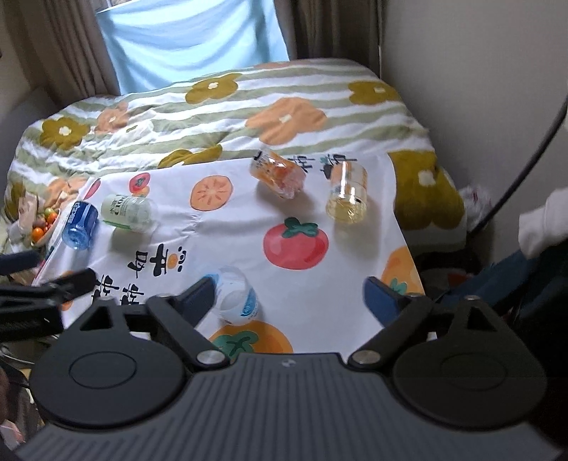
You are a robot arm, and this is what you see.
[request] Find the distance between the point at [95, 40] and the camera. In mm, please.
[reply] 1010
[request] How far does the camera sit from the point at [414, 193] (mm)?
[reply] 551
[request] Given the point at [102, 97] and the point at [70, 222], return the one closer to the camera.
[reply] point at [70, 222]
